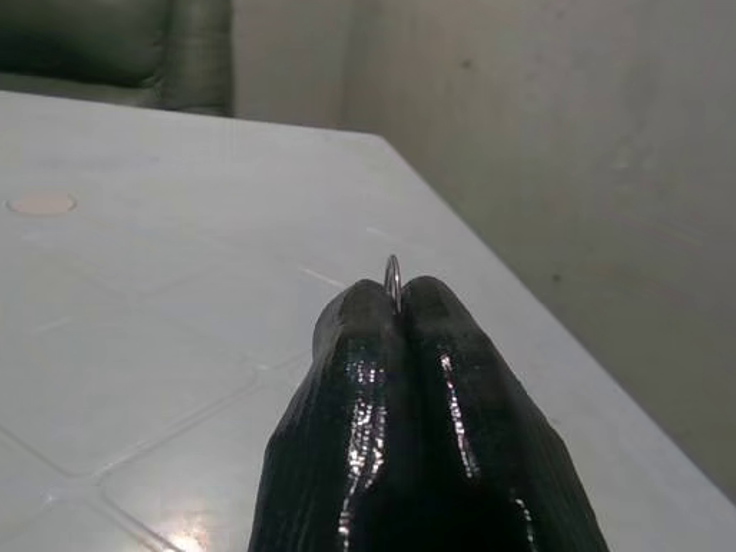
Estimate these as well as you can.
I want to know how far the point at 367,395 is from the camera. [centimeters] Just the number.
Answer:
6.5
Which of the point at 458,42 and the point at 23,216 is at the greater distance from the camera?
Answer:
point at 458,42
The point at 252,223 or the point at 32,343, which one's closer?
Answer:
point at 32,343
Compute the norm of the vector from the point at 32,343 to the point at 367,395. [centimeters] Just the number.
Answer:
28.5
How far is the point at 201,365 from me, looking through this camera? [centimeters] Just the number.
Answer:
29.7
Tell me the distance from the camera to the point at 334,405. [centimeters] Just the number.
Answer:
6.4
